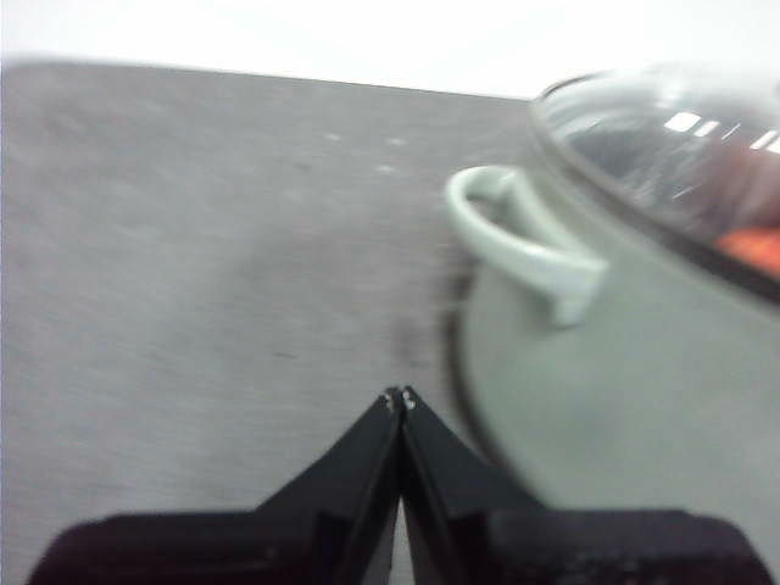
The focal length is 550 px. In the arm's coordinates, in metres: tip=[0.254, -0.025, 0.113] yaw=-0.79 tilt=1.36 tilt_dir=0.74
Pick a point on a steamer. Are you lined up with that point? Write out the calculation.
Steamer: at (622, 379)
Spot straight below the gripper: below the picture
Gap right in the picture ≈ 0.075 m
Gap up in the picture ≈ 0.039 m
Picture right, in the arm's axes = (cos(yaw), sin(yaw)) = (cos(-0.79), sin(-0.79)) = (0.704, -0.710)
Picture up, in the arm's axes = (-sin(yaw), cos(yaw)) = (0.710, 0.704)
Move = gap right × picture right + gap up × picture up = 0.075 × (0.704, -0.710) + 0.039 × (0.710, 0.704) = (0.080, -0.026) m
Goal = tip + move = (0.254, -0.025) + (0.080, -0.026) = (0.334, -0.051) m
Length of the move = √(0.080² + (-0.026)²) = 0.084 m
Lined up (within 0.02 m)? 0.084 ≥ 0.02, so no
